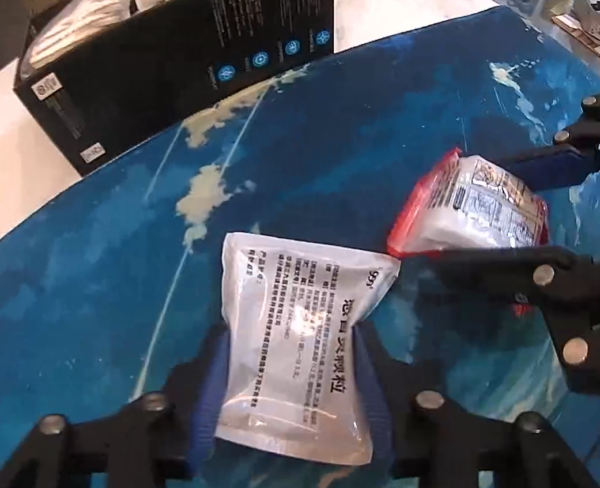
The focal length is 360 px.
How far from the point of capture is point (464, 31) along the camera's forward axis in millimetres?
219

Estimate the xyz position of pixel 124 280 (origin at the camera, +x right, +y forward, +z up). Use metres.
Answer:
(-0.077, 0.142, -0.016)

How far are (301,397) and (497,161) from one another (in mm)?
125

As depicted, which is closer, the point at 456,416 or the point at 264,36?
the point at 456,416

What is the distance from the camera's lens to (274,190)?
158 mm

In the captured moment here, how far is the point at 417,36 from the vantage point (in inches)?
8.42

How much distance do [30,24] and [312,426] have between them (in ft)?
0.936

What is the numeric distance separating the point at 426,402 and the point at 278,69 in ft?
0.618

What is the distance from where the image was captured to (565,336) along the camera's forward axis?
7.1cm

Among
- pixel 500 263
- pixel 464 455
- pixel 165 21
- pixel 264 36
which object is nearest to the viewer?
pixel 464 455

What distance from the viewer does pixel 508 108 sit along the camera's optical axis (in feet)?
0.591

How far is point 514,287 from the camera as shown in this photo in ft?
0.319

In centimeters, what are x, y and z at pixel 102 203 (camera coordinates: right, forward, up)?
(-10.1, 16.1, 2.1)

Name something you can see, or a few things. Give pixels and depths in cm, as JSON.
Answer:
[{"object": "white sachet", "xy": [301, 344], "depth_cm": 12.3}]

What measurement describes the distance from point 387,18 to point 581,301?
24.6 centimetres

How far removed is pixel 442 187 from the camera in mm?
131

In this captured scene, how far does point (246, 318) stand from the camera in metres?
0.128

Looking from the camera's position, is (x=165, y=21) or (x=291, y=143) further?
(x=291, y=143)
